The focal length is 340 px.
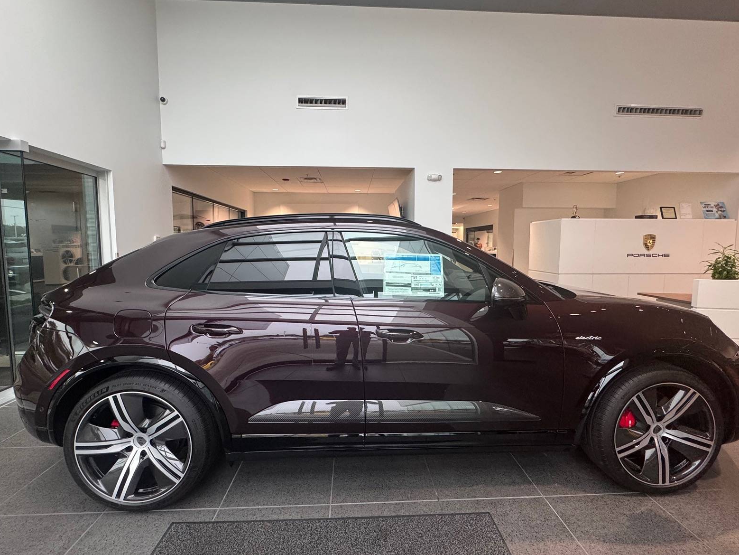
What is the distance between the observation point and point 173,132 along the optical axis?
5.11 m

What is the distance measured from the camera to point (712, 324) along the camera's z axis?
6.10ft

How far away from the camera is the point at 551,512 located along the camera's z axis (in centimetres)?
170

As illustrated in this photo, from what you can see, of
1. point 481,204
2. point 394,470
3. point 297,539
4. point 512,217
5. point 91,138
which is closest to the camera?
point 297,539

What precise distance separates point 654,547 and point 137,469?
239 centimetres

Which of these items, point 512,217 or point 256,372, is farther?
point 512,217

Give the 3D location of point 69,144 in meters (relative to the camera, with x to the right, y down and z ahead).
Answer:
(-3.15, -1.40, 3.47)

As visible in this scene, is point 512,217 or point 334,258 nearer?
point 334,258

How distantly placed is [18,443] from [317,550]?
2325 millimetres

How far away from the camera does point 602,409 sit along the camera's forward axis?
175 centimetres

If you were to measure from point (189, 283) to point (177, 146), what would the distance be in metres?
4.54

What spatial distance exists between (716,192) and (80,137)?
963 centimetres

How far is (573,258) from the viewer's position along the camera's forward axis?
222 inches

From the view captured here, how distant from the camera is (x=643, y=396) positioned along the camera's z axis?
5.78 ft

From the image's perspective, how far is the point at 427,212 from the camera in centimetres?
550

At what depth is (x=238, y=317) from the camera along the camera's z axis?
1.60m

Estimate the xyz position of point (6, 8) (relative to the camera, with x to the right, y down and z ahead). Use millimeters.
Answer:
(-3061, -2267, 2762)

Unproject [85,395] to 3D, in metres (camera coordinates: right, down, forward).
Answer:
(-1.38, 0.57, 1.64)

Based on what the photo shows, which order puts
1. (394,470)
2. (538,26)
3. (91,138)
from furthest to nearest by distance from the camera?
(538,26) → (91,138) → (394,470)

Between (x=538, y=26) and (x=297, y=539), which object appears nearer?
(x=297, y=539)

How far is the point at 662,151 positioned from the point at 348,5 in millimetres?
5592

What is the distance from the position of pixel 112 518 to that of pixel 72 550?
0.18 metres

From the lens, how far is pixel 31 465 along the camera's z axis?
6.79 ft
